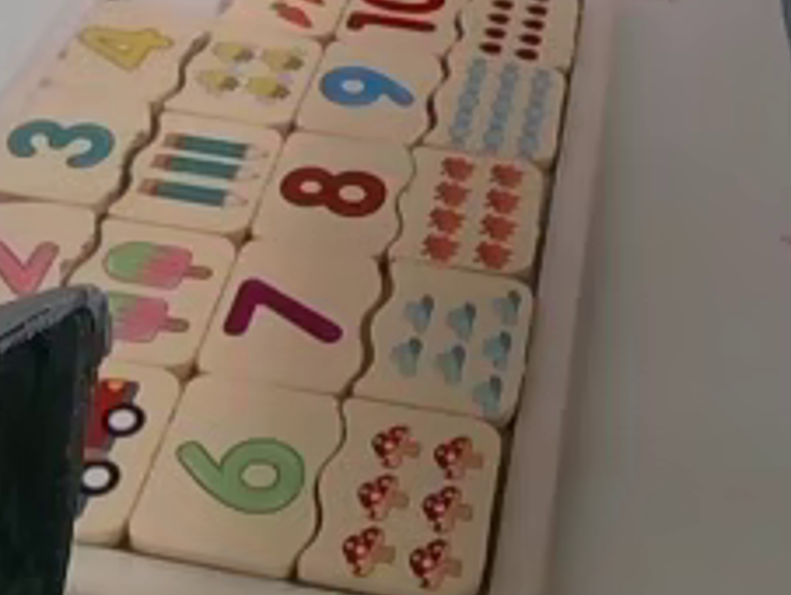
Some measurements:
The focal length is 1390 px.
[request] Pick the nearer of the puzzle board and the tile at pixel [229, 498].
[reply] the tile
[request] The tile at pixel [229, 498] less wide than 1 cm? Write 1 for yes and 0 for no.
[reply] 0
